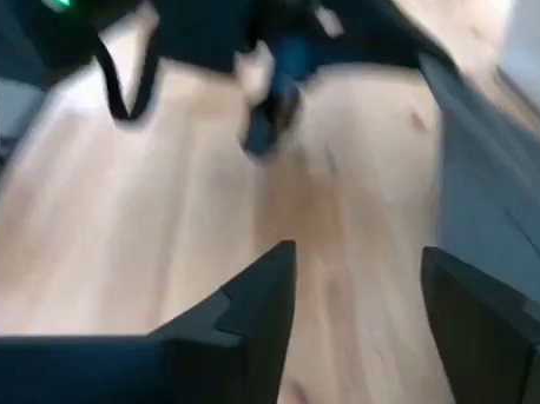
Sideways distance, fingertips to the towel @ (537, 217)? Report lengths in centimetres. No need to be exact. 12 centimetres to the right
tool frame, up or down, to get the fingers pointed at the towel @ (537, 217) down
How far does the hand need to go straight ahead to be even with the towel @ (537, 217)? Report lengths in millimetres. ~112 millimetres
